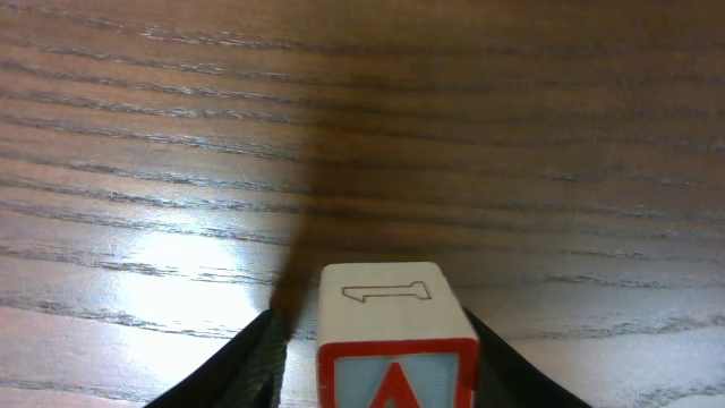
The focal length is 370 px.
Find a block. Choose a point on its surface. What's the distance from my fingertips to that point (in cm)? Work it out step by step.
Where the fingertips would meet: pixel (358, 337), depth ≈ 9.5 cm
Block: pixel (397, 334), depth ≈ 6.7 cm
Forward = object depth - fingertip depth = 6.7 - 9.5 = -2.8 cm
Right of the fingertips ≈ 0.7 cm
Down from the fingertips ≈ -1.1 cm
Straight-line distance = sqrt(forward^2 + right^2 + down^2) = sqrt((-2.8)^2 + 0.7^2 + (-1.1)^2) = 3.1 cm
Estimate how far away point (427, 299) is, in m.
0.078
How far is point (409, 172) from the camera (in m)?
0.088
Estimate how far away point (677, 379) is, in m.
0.112
